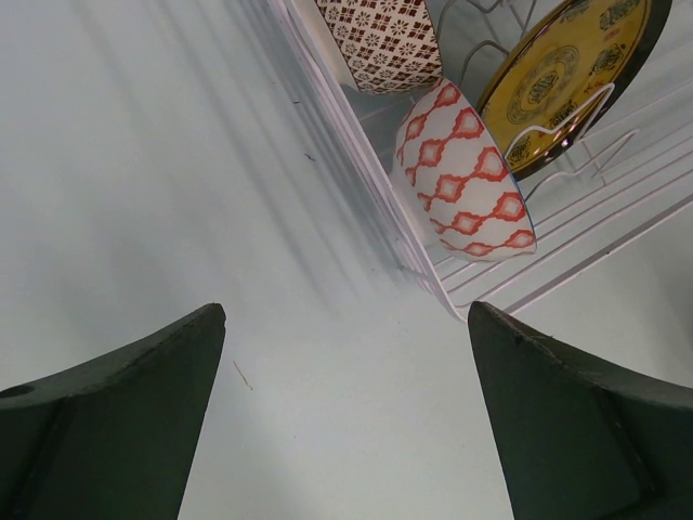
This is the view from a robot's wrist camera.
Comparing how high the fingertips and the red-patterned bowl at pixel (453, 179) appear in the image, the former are lower.
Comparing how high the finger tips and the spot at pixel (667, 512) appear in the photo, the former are higher.
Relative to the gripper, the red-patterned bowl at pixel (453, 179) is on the right.
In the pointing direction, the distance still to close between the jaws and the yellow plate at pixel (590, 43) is 19.3 cm.
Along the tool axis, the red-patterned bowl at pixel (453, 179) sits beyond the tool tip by 8.7 cm.
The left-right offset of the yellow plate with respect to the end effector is 15.5 cm right.
